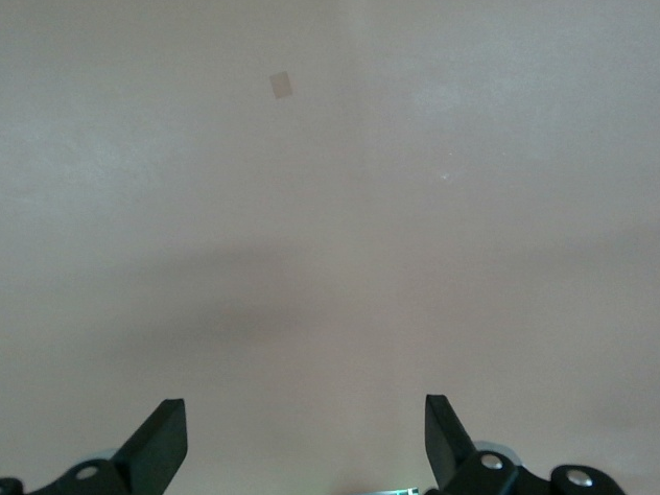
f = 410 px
The z-distance from the camera to pixel (x=237, y=220) is 22 inches.
The camera is separated from pixel (x=496, y=174) by 21 inches.
Pixel (x=293, y=225) lies at roughly 22 inches from the camera.
The camera sees pixel (x=418, y=187) at a depth of 22 inches.
Going straight from pixel (x=418, y=187) to pixel (x=496, y=174) covers 4 inches.
